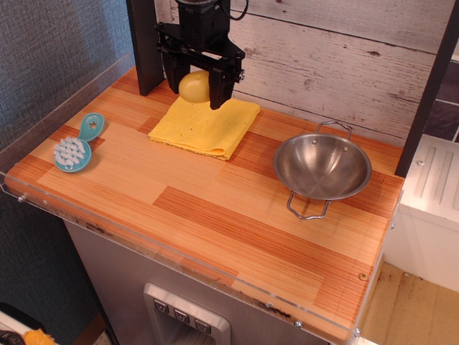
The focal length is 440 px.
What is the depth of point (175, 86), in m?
0.462
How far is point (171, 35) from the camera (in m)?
0.425
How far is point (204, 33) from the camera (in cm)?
39.8
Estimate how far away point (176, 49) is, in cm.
44.0
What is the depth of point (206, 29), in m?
0.398
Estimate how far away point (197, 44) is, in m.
0.408
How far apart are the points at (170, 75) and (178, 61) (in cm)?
1.7
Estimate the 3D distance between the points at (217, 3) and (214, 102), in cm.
9.4
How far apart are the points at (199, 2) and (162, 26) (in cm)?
7.3
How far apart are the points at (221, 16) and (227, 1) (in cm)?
1.5
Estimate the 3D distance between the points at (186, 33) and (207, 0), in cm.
4.2
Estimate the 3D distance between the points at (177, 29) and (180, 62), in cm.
3.5
